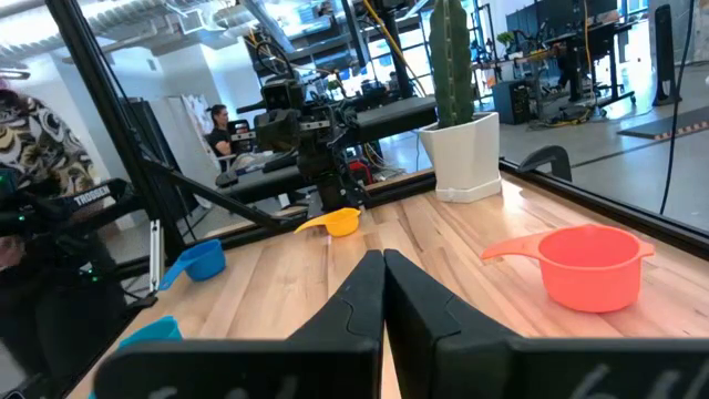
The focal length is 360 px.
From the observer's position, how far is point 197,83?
5.44 metres

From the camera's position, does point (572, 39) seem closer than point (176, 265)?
No

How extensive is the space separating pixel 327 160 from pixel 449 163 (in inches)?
9.47

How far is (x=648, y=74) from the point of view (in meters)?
4.40

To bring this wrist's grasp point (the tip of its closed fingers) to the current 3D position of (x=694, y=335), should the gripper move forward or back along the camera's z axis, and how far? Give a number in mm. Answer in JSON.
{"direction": "forward", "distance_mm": 168}

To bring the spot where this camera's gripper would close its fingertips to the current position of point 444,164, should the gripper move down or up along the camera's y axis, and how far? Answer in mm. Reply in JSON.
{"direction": "up", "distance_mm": 87}

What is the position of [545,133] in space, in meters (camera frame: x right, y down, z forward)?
(2.301, -0.812, 4.228)

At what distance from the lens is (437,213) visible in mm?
650

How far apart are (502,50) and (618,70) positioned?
145.6 centimetres

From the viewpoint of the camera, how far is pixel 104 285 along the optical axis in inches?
28.99

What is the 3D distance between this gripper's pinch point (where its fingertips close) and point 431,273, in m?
0.38

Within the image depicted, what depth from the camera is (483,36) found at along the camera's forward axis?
5.12 meters

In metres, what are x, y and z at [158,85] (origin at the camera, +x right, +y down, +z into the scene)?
(-2.841, -1.713, 5.253)

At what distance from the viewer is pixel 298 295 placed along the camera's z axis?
1.673 ft

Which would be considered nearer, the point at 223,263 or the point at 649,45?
the point at 223,263

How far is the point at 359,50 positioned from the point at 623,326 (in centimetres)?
110.6

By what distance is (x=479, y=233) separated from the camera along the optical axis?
1.744ft

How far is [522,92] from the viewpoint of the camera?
16.084ft

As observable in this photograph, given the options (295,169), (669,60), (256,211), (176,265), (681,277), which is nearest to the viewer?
(681,277)

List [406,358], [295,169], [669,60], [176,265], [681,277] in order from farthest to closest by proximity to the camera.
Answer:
[669,60]
[295,169]
[176,265]
[681,277]
[406,358]

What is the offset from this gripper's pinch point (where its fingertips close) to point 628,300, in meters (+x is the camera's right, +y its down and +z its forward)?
(0.238, 0.070, 0.209)

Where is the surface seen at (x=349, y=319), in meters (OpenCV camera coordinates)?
(0.000, 0.021, 0.064)

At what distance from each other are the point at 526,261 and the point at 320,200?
503 mm

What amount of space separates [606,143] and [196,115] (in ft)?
17.30

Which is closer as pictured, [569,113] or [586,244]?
[586,244]

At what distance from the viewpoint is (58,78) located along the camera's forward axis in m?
4.27

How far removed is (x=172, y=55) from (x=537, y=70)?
16.948ft
